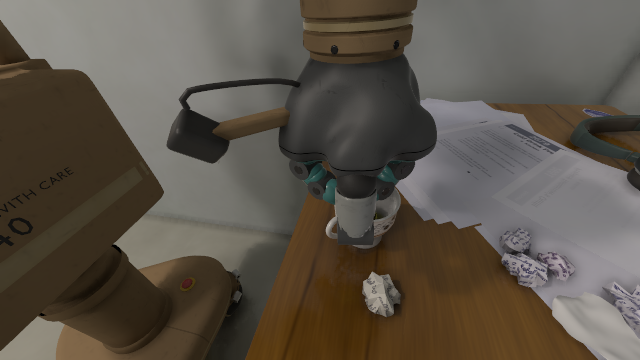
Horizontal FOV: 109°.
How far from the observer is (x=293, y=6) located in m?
0.587

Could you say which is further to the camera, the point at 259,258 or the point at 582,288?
the point at 259,258

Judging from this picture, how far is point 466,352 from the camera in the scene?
19.7 cm

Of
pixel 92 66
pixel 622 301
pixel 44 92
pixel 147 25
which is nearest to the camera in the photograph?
pixel 622 301

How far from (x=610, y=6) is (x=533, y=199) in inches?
19.68

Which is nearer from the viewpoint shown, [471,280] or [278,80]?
[278,80]

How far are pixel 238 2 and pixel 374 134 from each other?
27.63 inches

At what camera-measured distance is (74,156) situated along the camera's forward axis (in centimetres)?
37.6

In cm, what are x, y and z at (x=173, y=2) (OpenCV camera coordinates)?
(-40.4, -49.0, 64.1)

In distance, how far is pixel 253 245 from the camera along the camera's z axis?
1.196 metres

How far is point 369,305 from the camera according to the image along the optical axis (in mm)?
223

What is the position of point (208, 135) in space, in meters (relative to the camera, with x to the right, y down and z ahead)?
(-0.057, -0.023, 0.118)

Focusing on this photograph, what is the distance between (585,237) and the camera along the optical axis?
271mm

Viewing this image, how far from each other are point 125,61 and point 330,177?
96.8cm

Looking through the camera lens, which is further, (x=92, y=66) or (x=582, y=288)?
(x=92, y=66)

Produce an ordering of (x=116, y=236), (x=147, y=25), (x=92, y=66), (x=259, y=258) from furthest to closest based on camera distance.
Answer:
1. (x=259, y=258)
2. (x=92, y=66)
3. (x=147, y=25)
4. (x=116, y=236)

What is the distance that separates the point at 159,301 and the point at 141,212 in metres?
0.349

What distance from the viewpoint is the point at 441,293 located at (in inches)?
9.25

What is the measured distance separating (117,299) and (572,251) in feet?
2.755

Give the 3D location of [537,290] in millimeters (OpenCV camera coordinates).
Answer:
(216, 110, 231)

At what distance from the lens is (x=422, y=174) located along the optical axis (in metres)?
0.379

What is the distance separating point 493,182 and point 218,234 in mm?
1260

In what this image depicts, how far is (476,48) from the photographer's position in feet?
1.837
